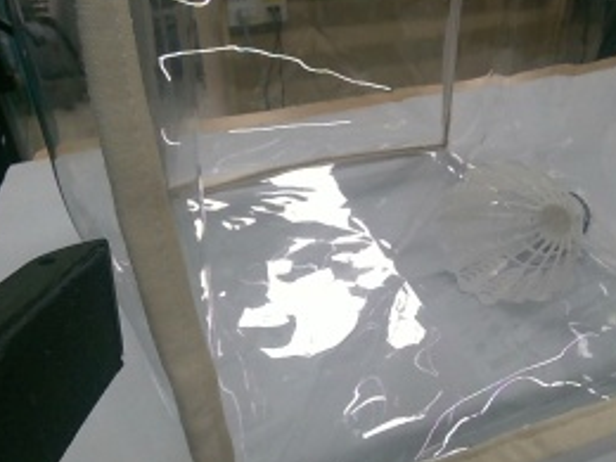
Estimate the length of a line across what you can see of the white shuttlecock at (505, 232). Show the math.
Real span ≈ 7.4 cm
Endpoints: (444, 232), (586, 232)
Span in pixels = 586 - 444 = 142 px
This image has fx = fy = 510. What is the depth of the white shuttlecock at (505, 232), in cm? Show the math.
Distance from the camera = focal length * real span / span in pixels = 510 * 7.4 / 142 = 26.6 cm
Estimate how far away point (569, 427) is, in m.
0.163
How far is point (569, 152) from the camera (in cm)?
36.4
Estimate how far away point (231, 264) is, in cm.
26.6
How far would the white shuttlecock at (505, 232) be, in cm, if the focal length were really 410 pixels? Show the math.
Distance from the camera = focal length * real span / span in pixels = 410 * 7.4 / 142 = 21.4 cm
